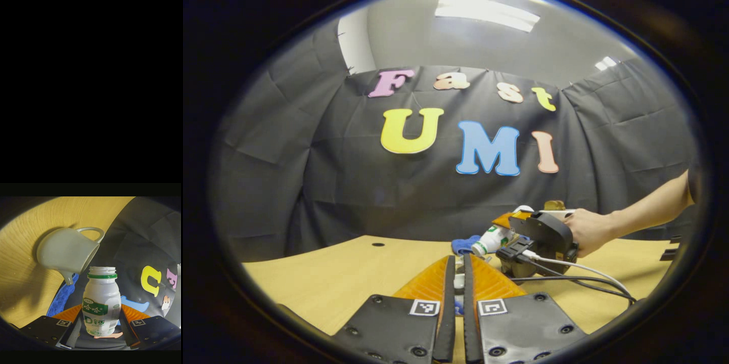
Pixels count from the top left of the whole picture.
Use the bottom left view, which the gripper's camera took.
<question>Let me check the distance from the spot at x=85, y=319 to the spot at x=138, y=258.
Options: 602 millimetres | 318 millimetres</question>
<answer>602 millimetres</answer>
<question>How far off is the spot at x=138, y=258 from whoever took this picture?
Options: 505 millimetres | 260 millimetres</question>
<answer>505 millimetres</answer>
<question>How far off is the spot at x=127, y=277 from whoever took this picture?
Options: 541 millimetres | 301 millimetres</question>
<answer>541 millimetres</answer>
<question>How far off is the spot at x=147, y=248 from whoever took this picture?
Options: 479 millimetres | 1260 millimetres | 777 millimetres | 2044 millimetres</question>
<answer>479 millimetres</answer>
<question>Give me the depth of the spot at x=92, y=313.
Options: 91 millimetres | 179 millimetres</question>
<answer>91 millimetres</answer>
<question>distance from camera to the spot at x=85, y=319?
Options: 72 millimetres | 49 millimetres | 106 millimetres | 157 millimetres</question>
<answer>106 millimetres</answer>
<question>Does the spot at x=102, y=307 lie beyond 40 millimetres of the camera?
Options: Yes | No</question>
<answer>Yes</answer>
